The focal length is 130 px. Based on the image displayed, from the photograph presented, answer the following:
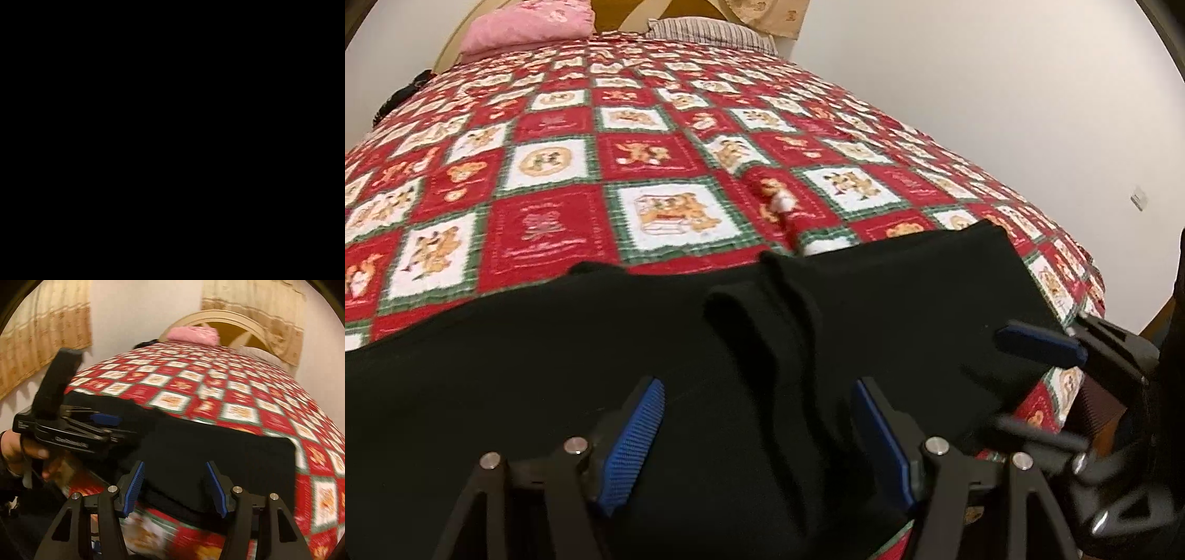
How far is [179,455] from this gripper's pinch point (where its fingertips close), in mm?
35

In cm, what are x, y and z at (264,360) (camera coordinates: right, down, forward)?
(98.3, -73.5, 104.1)

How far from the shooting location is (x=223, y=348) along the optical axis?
1271mm

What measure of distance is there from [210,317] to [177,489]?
6.347 feet

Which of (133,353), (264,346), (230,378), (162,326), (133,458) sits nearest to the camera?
(133,458)

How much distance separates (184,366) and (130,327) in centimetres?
170.3

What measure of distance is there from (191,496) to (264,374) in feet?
2.73

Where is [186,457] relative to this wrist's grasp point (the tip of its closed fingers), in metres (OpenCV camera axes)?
(0.014, -0.001, 0.032)

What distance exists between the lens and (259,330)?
1058mm

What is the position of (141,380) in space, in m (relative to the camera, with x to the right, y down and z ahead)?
(-0.108, -0.163, 0.415)

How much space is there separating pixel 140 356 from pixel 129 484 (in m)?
0.81

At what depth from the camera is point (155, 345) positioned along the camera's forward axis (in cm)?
115.3

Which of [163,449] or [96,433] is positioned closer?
[96,433]

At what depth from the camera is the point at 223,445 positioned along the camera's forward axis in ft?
0.56

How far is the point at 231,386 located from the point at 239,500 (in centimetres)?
41.9

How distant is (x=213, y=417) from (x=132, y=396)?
8.31 inches

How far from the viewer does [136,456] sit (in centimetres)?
16.1

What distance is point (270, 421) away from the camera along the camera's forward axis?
0.24 meters

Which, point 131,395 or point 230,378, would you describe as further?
point 230,378

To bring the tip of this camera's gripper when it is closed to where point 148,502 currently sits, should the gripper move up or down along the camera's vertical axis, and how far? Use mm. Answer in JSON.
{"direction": "down", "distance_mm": 48}

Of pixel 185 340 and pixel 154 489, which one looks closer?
pixel 154 489

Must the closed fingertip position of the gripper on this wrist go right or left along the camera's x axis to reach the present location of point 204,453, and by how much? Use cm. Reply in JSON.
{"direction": "right", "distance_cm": 3.7}

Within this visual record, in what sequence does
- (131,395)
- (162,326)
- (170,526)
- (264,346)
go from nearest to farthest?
(170,526) < (131,395) < (264,346) < (162,326)

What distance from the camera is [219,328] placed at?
1281 mm

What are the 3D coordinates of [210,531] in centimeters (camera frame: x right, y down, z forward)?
(4.0, 11.2, 10.7)

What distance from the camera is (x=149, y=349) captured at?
3.019 ft

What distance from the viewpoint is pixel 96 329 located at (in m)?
1.09
